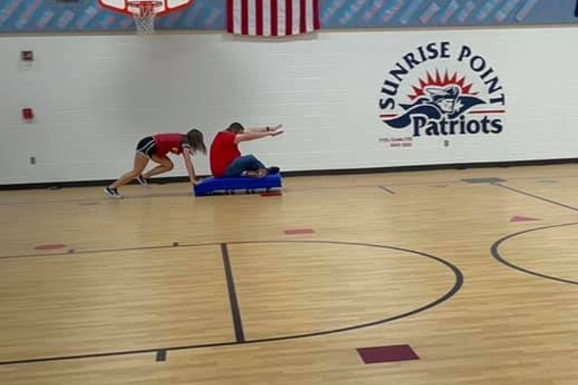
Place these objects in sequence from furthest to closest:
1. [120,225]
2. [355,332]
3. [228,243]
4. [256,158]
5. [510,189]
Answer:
[256,158]
[510,189]
[120,225]
[228,243]
[355,332]

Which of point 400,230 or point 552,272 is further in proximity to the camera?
point 400,230

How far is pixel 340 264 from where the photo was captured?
6.15 metres

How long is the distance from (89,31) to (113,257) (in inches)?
269

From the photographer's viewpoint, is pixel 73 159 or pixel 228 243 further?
pixel 73 159

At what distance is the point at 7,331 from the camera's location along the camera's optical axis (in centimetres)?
461

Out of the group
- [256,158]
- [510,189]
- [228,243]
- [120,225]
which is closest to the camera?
[228,243]

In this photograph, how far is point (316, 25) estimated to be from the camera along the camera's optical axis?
13.1m

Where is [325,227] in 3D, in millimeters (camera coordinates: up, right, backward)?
(-350, 370, -7952)

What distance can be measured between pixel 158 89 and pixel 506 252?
7.92 meters

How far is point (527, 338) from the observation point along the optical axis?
3.99 metres

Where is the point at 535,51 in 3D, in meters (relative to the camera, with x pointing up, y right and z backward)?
(2.43, 4.25, -13.42)

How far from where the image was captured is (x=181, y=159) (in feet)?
43.0

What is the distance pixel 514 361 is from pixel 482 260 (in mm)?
2452

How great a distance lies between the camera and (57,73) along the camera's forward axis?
501 inches

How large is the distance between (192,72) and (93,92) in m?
1.58

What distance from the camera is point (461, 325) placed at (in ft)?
14.2

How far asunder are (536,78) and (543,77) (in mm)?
141

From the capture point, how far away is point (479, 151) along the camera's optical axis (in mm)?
13569

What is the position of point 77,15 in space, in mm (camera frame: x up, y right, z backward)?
(2769, -3302, -12668)

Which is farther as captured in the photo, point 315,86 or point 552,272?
point 315,86

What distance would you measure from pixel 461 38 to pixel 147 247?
26.3 ft

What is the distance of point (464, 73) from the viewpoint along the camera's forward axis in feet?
44.0
